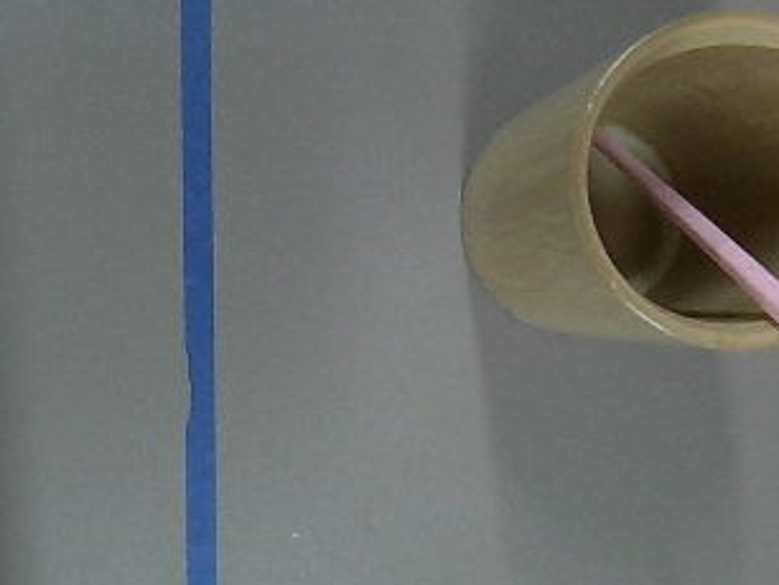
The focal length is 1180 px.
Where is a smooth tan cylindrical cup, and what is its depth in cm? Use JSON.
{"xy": [752, 113], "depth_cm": 32.9}
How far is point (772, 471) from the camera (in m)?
0.415
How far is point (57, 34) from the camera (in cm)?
39.0
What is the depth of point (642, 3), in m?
0.410
